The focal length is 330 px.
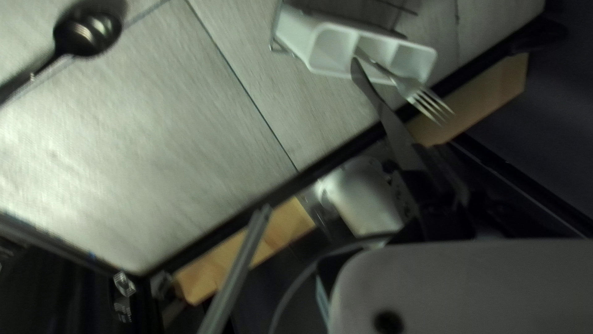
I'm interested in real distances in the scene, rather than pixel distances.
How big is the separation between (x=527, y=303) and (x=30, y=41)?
38.3 centimetres

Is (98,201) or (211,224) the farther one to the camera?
(211,224)

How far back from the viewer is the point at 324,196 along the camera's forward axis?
23.23 inches

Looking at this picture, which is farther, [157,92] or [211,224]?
[211,224]

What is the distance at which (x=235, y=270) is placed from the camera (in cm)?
47.7

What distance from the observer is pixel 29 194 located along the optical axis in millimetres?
381

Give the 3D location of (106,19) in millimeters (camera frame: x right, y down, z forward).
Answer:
(-161, -126, 288)

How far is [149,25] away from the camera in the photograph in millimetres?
322

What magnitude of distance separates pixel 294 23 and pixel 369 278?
287mm

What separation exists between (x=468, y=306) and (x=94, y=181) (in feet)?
1.418

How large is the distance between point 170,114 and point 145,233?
0.654 feet

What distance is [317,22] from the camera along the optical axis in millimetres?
286

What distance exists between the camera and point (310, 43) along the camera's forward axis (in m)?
0.289

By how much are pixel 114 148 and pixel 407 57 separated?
347 mm

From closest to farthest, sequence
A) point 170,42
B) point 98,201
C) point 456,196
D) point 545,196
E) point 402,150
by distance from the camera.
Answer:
1. point 456,196
2. point 402,150
3. point 170,42
4. point 98,201
5. point 545,196

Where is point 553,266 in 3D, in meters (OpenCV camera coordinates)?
(0.060, 0.023, 0.077)

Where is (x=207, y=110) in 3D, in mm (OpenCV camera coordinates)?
(-104, -67, 404)

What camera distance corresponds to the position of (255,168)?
1.617 ft

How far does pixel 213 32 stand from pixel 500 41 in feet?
1.493

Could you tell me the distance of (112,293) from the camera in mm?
537

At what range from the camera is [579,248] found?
82 mm

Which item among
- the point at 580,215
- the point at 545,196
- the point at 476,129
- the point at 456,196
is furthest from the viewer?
the point at 476,129

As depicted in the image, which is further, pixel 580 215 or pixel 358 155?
pixel 580 215
